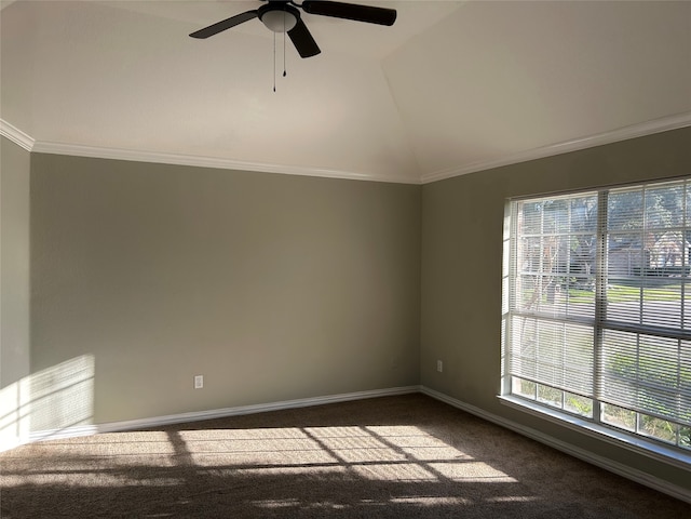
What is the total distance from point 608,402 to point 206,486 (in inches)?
114

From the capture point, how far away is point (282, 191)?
4820mm

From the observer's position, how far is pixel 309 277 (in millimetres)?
4945

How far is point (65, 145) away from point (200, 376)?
2295mm

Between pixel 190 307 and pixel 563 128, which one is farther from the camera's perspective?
pixel 190 307

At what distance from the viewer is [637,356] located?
336 centimetres

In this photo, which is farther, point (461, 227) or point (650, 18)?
point (461, 227)

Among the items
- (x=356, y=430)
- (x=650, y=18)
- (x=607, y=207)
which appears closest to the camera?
(x=650, y=18)

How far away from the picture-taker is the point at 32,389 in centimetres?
386

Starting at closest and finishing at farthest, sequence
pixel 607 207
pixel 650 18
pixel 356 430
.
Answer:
pixel 650 18, pixel 607 207, pixel 356 430

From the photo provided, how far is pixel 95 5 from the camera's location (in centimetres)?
308

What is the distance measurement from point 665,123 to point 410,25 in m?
1.82

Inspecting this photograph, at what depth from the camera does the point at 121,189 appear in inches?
164

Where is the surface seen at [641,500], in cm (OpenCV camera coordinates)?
(186, 150, 302)

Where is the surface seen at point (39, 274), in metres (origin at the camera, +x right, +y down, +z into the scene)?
(-2.47, 0.12, 3.89)

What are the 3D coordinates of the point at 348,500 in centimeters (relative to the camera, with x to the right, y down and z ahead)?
(2, 150, 302)

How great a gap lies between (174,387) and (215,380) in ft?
1.21

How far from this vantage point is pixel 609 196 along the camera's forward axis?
355 cm

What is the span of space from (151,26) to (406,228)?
10.4 feet

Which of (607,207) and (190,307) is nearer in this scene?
(607,207)

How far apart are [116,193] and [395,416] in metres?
3.23

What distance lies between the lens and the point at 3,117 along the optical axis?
338 cm

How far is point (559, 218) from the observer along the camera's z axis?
13.0 feet
